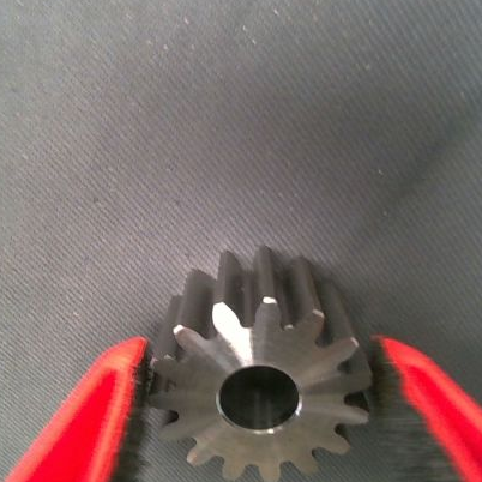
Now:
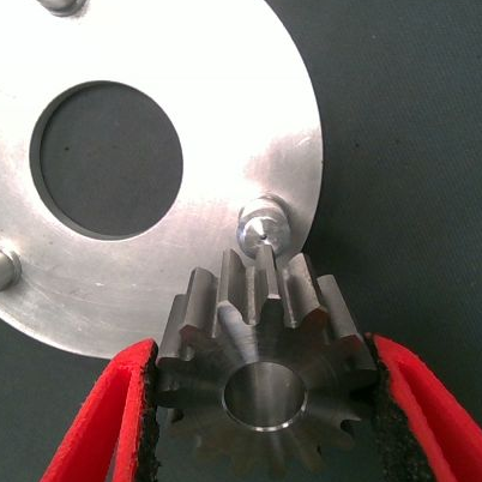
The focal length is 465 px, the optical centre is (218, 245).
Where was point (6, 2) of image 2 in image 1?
out of view
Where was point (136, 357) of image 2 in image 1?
on the gripper
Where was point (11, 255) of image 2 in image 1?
out of view
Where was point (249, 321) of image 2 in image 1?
moved
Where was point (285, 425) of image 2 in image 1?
moved
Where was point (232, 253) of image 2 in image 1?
moved
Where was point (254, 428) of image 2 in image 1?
moved
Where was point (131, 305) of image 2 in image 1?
out of view
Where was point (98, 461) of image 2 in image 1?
on the gripper
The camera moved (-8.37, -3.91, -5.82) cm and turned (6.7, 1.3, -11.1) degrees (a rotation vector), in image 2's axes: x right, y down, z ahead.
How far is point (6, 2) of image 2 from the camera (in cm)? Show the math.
Match in image 1: out of view, so can't triangulate
Depth by eye ≈ 13.4 cm
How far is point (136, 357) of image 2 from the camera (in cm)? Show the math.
Match in image 1: it moves with the camera, so can't triangulate
Depth by eye ≈ 8.6 cm
